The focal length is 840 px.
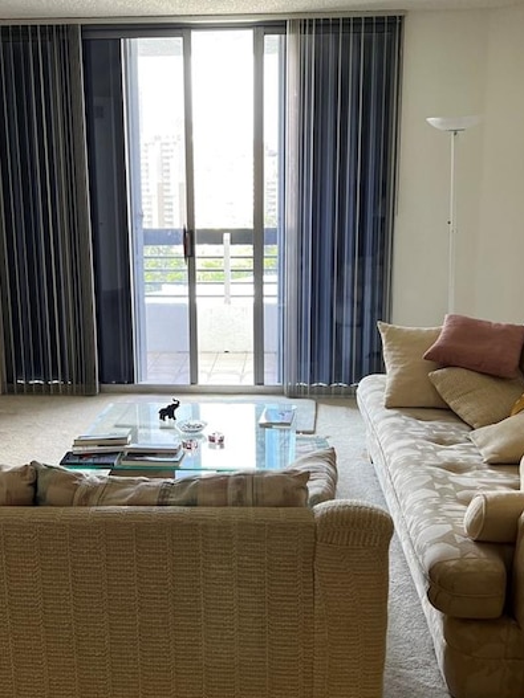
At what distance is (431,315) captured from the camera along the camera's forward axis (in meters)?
5.58

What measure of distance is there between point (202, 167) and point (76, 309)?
125 cm

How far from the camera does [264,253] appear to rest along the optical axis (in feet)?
18.3

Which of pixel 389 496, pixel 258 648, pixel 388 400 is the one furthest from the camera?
pixel 388 400

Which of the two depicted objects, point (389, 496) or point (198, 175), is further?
point (198, 175)

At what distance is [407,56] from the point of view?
17.1 feet

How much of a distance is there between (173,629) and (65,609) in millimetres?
227

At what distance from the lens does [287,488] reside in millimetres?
1767

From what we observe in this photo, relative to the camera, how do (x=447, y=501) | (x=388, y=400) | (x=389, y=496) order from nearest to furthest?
(x=447, y=501) < (x=389, y=496) < (x=388, y=400)

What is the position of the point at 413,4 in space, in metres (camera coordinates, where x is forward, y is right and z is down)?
(4.97, 0.88, -2.01)

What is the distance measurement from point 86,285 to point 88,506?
3956mm

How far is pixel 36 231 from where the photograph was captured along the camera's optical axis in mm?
5472

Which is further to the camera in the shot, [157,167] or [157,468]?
[157,167]

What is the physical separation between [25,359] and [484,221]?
10.3ft

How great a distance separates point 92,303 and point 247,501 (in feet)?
13.2

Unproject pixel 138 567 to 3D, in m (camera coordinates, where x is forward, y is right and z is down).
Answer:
(1.71, -0.25, 0.45)

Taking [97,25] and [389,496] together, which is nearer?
[389,496]

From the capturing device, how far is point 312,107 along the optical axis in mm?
5223

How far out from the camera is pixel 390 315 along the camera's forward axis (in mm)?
5538

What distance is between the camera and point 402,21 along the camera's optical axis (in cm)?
514

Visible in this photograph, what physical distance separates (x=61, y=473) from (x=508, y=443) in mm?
1963

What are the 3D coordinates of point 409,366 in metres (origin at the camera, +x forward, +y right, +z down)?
(4.01, 0.69, 0.08)

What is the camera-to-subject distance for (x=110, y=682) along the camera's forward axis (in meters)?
1.77
